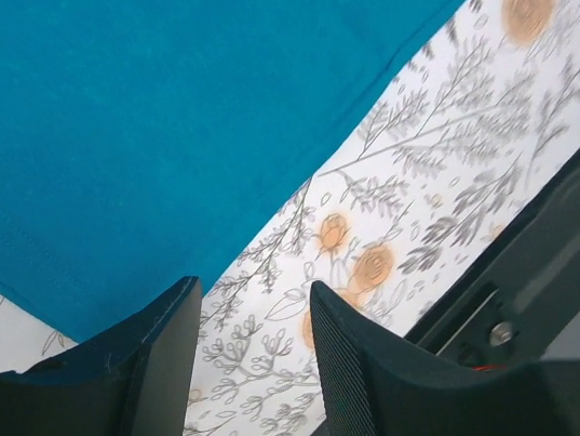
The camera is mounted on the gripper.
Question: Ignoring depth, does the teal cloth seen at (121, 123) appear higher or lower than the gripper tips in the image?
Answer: higher

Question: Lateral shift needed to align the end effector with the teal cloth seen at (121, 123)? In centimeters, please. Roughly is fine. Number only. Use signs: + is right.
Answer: -6

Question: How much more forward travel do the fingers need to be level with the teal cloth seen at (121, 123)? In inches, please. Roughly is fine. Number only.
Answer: 3

